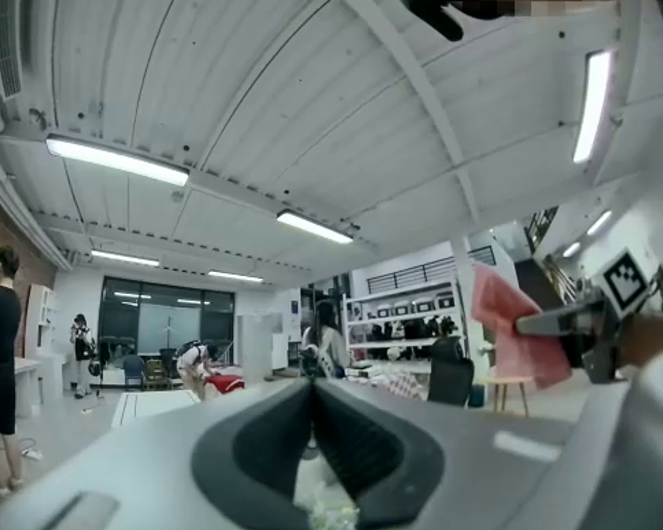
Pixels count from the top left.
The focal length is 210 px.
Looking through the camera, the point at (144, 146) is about four feet away.
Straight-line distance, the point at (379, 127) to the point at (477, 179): five feet.
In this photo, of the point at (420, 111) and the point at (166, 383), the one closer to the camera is the point at (420, 111).
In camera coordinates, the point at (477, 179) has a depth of eight feet.
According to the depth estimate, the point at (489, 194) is nine feet from the camera.
